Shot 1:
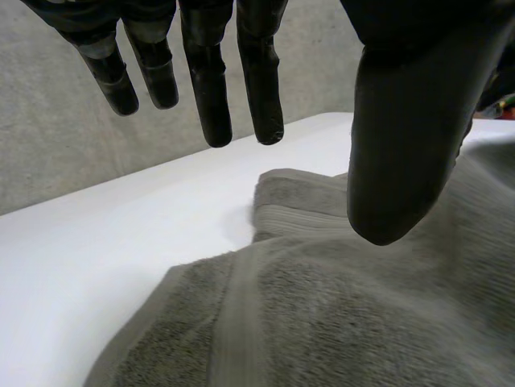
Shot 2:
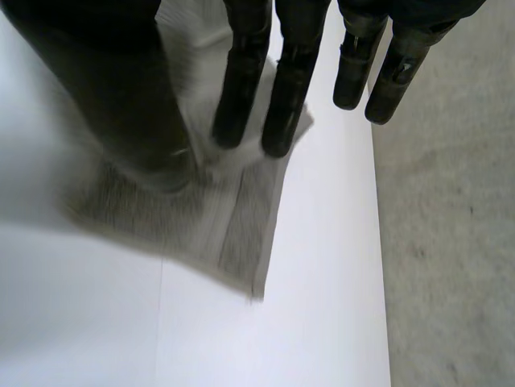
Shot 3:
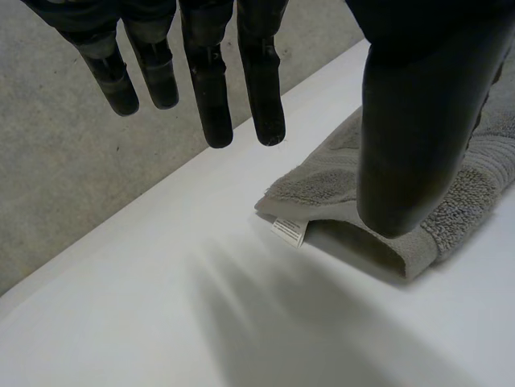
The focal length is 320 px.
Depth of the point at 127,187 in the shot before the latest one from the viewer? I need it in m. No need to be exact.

Maybe 0.21 meters.

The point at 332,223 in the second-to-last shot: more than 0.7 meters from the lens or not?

No

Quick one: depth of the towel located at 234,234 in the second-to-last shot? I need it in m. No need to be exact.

Around 0.29 meters.

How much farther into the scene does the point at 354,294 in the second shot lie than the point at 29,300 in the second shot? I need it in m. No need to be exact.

Depth difference is 0.34 meters.

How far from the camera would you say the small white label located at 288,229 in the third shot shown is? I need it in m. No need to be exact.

It's 0.26 meters away.

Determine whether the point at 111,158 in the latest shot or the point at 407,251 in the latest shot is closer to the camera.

The point at 407,251 in the latest shot is the nearer one.

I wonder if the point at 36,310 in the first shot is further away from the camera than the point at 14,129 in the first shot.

No

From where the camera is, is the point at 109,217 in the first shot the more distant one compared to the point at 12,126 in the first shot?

No

